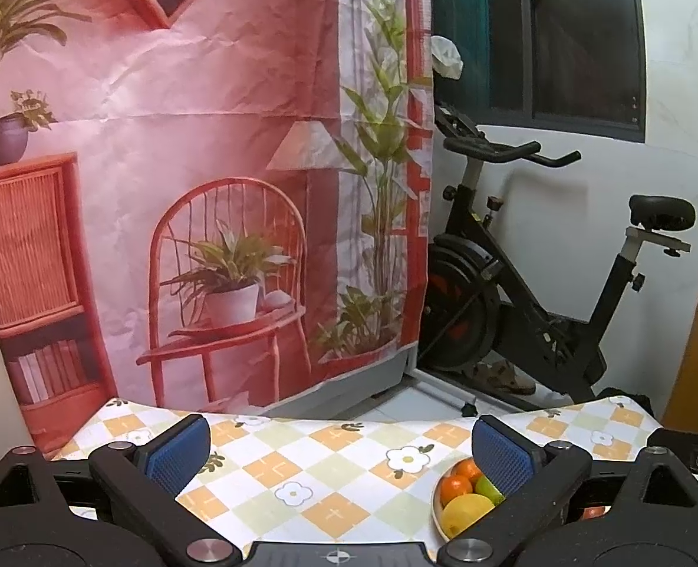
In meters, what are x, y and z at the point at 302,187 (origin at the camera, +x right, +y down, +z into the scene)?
(-0.112, -0.236, 1.061)

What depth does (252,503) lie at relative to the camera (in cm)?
45.4

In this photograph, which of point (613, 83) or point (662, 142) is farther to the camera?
point (613, 83)

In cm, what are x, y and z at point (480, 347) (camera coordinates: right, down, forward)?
(46.4, 22.1, 150.3)

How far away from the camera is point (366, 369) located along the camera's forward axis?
1397mm

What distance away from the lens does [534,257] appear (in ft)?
5.128

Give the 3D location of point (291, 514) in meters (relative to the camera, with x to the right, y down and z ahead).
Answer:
(-0.063, 0.255, 0.439)

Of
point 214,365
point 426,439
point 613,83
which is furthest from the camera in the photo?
point 613,83

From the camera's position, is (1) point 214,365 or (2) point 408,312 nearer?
(1) point 214,365

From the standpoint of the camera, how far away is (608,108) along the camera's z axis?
131.5 centimetres

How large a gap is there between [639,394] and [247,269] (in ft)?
4.623

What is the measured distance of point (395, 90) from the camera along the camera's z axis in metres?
1.203

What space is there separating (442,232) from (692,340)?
96.4cm

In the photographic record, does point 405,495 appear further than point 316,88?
No

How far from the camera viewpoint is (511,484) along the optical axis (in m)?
0.101

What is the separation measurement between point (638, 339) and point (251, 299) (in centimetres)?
130.0

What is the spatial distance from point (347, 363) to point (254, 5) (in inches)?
40.19

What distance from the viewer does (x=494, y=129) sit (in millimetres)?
1597

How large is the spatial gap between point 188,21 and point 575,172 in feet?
4.269

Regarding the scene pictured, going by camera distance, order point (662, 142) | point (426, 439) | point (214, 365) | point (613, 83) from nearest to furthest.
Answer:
1. point (426, 439)
2. point (214, 365)
3. point (662, 142)
4. point (613, 83)

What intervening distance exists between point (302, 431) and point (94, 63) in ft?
2.434

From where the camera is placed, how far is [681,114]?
3.455ft

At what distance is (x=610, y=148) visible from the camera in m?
1.277
